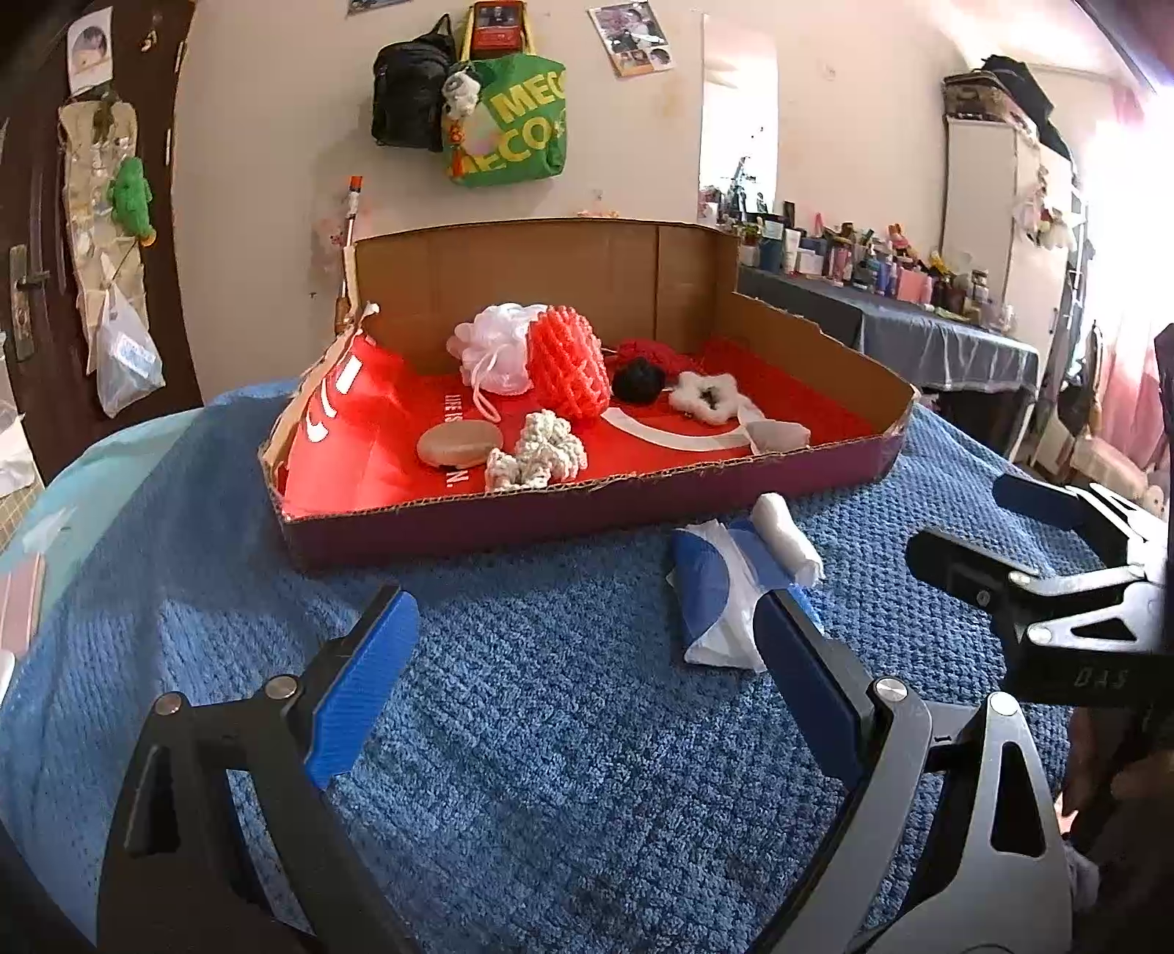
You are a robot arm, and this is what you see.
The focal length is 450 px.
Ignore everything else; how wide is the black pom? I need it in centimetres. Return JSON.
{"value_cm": 3.9}
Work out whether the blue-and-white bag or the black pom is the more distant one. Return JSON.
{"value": "black pom"}
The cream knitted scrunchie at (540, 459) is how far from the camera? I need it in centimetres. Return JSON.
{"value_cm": 22.6}
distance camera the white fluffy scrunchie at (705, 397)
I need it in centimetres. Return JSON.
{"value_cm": 35.4}
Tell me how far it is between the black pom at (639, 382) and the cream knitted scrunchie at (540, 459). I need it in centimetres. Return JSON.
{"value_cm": 14.4}
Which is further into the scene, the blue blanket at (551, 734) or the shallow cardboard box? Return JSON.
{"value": "shallow cardboard box"}
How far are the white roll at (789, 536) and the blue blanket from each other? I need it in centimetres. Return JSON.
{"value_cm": 12.7}
